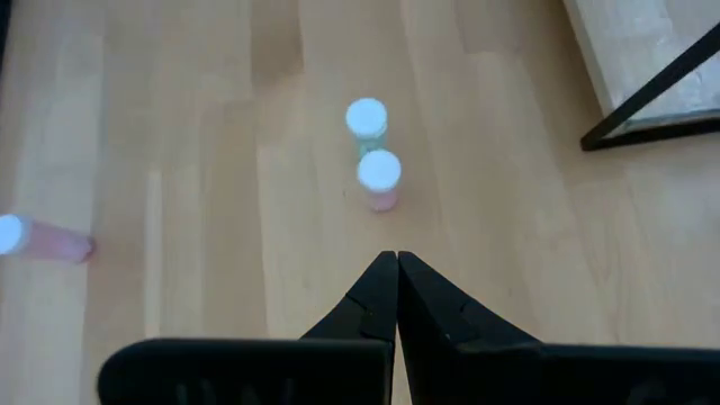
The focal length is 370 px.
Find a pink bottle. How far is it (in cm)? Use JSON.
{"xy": [34, 240], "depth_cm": 24.0}
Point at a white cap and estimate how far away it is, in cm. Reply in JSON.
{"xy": [378, 167], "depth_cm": 22.6}
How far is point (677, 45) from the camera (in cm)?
25.2
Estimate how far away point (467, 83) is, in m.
0.305
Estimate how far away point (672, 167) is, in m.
0.274
